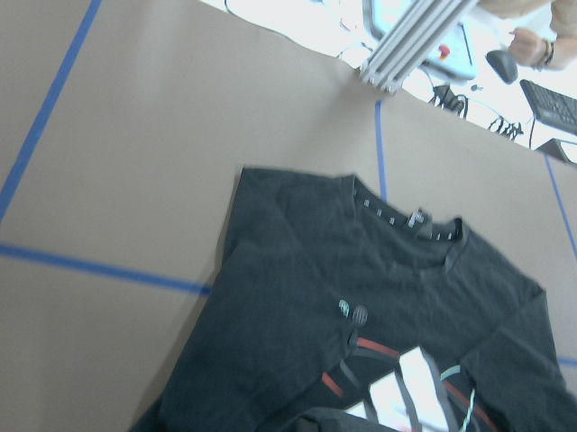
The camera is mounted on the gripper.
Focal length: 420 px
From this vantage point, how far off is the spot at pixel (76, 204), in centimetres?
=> 37.6 cm
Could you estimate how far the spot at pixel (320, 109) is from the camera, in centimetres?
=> 58.0 cm
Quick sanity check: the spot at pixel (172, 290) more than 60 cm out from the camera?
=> Nope
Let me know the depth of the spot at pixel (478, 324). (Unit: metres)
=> 0.521 m
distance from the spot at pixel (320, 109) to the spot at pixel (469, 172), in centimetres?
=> 27.0 cm
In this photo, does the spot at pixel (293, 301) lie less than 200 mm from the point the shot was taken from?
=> Nope
